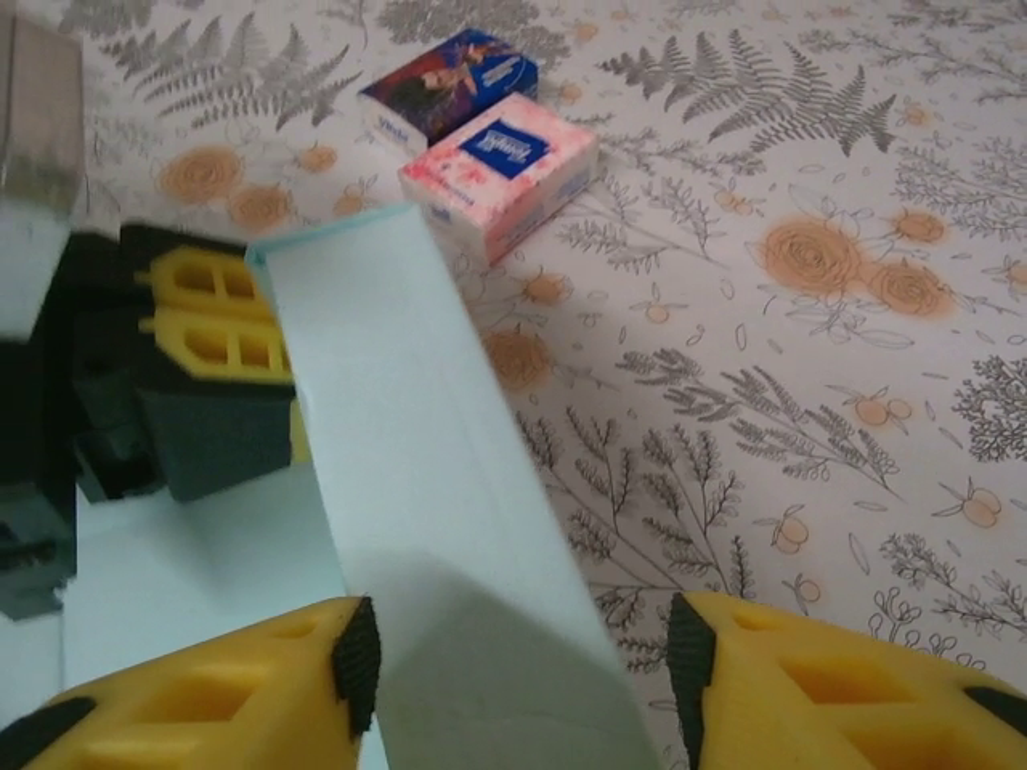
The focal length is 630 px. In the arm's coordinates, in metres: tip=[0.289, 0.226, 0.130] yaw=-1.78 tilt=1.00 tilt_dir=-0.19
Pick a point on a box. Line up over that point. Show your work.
Box: at (454, 81)
Spot straight below the gripper: (526, 631)
Offset right in the picture ≈ -0.030 m
Offset up in the picture ≈ 0.258 m
Picture right, in the arm's axes = (cos(yaw), sin(yaw)) = (cos(-1.78), sin(-1.78)) = (-0.208, -0.978)
Picture up, in the arm's axes = (-sin(yaw), cos(yaw)) = (0.978, -0.208)
Move = offset right · picture right + offset up · picture up = -0.030 · (-0.208, -0.978) + 0.258 · (0.978, -0.208) = (0.259, -0.024) m
Target = tip + move = (0.289, 0.226) + (0.259, -0.024) = (0.548, 0.202) m
Distance to move = √(0.259² + (-0.024)²) = 0.260 m
Already lined up (within 0.02 m)? 0.260 ≥ 0.02, so no
